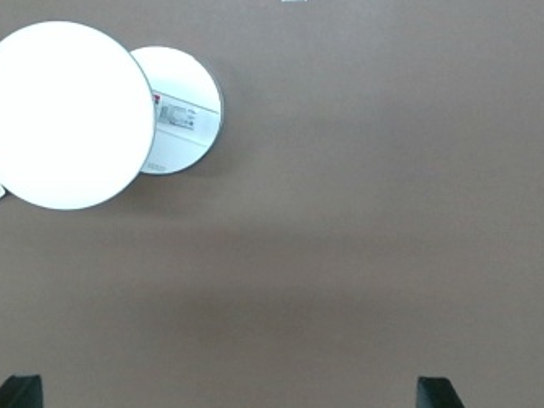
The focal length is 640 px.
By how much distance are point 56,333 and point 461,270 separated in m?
0.412

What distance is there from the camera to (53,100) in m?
0.382

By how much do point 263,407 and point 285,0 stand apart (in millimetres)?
408

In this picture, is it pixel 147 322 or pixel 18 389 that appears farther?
pixel 147 322

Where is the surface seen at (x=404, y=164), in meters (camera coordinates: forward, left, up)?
(0.618, -0.129, 0.040)

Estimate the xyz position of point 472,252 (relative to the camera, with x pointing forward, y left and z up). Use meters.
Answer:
(0.635, -0.200, -0.047)

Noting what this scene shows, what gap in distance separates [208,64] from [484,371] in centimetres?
41.6

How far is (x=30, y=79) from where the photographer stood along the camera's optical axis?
37.9cm

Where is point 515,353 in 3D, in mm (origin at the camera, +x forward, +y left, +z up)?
(656, -247, -151)

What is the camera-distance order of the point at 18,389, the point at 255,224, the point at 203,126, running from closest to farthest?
1. the point at 18,389
2. the point at 203,126
3. the point at 255,224

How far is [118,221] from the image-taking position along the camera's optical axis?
62.8cm

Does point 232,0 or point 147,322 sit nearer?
point 232,0

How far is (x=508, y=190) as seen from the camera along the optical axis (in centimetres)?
62.3

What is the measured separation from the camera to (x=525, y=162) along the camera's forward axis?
0.618 m

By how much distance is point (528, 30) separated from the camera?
0.593 metres

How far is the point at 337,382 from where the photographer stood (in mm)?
661

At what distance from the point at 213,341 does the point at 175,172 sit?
17.7cm

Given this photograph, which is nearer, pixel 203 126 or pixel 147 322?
pixel 203 126

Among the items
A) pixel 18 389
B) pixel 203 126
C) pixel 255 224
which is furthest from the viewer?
pixel 255 224

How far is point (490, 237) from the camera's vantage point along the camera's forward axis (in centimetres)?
63.2

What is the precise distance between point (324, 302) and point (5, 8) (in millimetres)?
421

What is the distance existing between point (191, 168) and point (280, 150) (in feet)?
0.288

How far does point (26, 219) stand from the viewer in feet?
2.057
